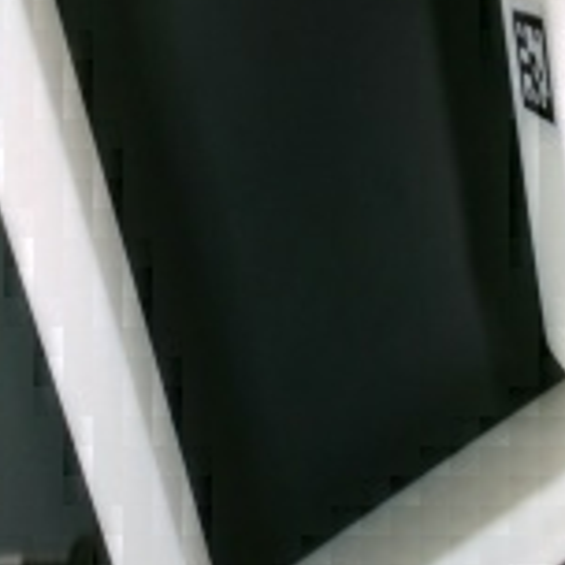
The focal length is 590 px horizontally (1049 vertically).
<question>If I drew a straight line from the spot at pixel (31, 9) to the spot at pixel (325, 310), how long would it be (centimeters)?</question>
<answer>I get 10.8 cm.</answer>
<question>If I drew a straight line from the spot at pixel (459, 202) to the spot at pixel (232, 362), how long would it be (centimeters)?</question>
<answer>I get 8.8 cm.</answer>
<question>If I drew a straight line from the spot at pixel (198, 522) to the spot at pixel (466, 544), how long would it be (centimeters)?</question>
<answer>I get 9.7 cm.</answer>
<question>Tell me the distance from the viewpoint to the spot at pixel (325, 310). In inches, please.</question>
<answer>Looks like 8.4 in.</answer>
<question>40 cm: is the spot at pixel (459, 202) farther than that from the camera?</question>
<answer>Nope.</answer>
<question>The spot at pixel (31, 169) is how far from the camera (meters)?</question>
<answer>The depth is 0.164 m.</answer>
